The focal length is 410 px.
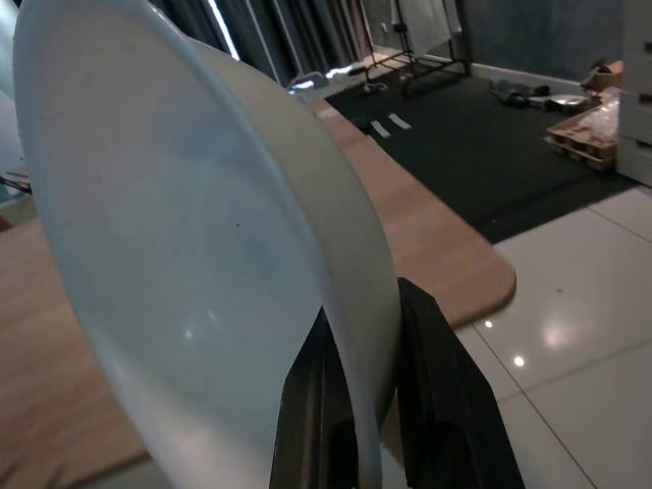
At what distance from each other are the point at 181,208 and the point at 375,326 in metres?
0.105

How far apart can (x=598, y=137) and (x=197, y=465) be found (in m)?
1.561

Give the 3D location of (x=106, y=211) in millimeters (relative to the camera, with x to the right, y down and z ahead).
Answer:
(-81, -11, 151)

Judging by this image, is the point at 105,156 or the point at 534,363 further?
the point at 534,363

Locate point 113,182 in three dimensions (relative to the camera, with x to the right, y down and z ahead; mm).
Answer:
(-75, -20, 145)

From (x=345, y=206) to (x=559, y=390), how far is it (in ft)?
3.109

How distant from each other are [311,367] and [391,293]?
2.0 cm

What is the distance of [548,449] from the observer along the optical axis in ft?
2.487

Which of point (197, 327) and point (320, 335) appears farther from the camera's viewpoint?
point (197, 327)

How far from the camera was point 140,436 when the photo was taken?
156mm

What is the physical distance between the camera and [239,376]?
0.160 meters

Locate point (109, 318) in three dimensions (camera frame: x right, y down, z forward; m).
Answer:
(-0.088, 0.031, 0.166)

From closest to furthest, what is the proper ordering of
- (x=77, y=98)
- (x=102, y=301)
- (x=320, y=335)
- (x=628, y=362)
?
(x=320, y=335)
(x=77, y=98)
(x=102, y=301)
(x=628, y=362)

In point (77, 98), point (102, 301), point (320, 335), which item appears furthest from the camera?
point (102, 301)

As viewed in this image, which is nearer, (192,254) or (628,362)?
(192,254)

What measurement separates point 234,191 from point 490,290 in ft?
0.462

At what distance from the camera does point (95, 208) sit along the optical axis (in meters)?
0.150

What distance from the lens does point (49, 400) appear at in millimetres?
245

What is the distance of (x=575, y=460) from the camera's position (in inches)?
28.77

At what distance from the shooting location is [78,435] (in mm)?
210

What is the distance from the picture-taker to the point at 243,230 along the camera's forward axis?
143 mm

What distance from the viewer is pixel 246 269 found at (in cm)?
15.0
